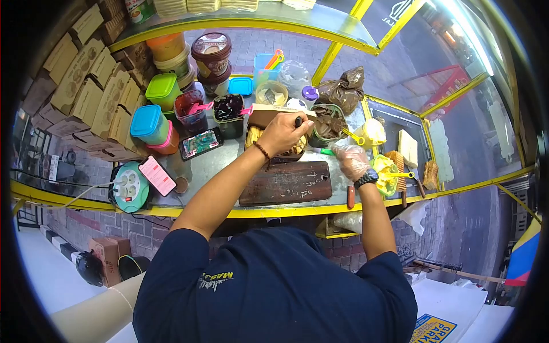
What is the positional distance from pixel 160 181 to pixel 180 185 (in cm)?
7.8

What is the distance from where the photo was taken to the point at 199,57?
39.8cm

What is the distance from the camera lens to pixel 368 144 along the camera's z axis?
0.646 meters

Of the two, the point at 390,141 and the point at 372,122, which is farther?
the point at 390,141

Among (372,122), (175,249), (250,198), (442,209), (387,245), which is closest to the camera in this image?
(175,249)

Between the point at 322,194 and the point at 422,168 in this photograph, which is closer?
the point at 322,194

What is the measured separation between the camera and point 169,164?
1.812 ft

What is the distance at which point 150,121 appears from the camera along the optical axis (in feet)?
1.209

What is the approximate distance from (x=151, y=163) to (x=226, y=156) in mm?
269

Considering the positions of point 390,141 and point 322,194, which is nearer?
point 322,194

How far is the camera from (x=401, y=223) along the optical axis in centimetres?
156.9

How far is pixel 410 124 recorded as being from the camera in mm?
871

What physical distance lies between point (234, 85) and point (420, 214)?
137.3 cm

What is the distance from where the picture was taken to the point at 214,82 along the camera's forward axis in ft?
1.759

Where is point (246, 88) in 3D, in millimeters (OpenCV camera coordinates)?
(-139, -362, 664)

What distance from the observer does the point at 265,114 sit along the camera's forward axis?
51.5cm

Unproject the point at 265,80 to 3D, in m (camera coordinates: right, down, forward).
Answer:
(-0.056, -0.369, 0.615)

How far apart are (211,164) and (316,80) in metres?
0.561

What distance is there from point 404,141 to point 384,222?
0.660 meters

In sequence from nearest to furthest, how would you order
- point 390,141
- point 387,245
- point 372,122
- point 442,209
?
point 387,245 → point 372,122 → point 390,141 → point 442,209

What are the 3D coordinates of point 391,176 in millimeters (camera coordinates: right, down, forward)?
(451, 5, 613)

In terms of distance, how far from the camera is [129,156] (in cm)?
41.7

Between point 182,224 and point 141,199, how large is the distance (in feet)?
1.115
